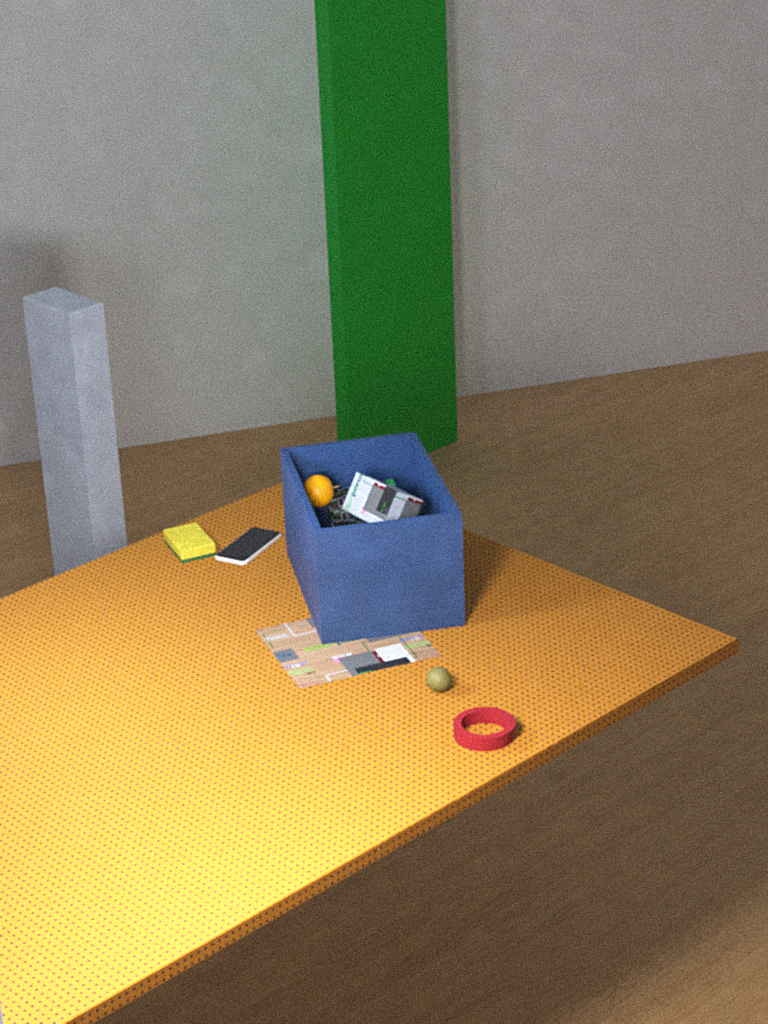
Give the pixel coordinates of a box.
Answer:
(380, 500)

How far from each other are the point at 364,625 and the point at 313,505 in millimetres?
288

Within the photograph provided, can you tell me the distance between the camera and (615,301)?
687.1 cm

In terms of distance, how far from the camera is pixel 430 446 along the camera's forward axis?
6452 mm

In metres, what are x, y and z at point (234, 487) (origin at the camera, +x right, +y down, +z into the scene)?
(-0.429, -0.070, 6.292)

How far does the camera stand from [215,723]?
363.8 centimetres

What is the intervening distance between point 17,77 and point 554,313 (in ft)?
5.974

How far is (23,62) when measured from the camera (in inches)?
237.93

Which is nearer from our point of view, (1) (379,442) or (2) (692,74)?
(1) (379,442)

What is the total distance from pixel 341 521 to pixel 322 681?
415 millimetres

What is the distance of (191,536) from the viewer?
423.1 cm

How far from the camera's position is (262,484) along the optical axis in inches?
248.15

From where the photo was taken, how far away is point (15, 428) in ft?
21.208

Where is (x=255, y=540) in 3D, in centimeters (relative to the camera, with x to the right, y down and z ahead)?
(-24.9, 5.5, 424.6)

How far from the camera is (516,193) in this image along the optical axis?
662.6cm

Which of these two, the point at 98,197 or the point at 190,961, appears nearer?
the point at 190,961

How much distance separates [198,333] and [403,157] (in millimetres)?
890

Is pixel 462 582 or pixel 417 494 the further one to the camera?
pixel 417 494
